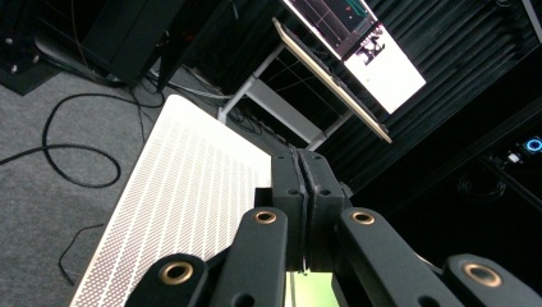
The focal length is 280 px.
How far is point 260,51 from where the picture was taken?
2107 mm

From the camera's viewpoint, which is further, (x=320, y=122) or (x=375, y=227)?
(x=320, y=122)

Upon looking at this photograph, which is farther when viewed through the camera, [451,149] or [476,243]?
[451,149]

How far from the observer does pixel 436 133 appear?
1.515 meters

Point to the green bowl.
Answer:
(316, 289)

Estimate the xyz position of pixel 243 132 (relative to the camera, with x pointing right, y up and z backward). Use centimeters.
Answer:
(-20.1, 16.0, -214.4)

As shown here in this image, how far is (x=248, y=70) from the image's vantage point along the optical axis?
85.86 inches

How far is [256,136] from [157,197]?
202.5 centimetres

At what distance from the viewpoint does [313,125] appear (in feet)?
7.153

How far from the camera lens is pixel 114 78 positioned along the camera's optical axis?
142.2 centimetres

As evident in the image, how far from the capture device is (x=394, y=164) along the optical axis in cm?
161.0

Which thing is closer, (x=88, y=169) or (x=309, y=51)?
(x=88, y=169)

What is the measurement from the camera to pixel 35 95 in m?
1.063

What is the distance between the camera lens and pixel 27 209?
789mm

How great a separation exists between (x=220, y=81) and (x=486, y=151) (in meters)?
1.827

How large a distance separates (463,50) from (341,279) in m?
2.819

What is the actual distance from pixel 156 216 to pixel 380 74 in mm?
2021

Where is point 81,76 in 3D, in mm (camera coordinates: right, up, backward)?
(-900, 368, -1311)
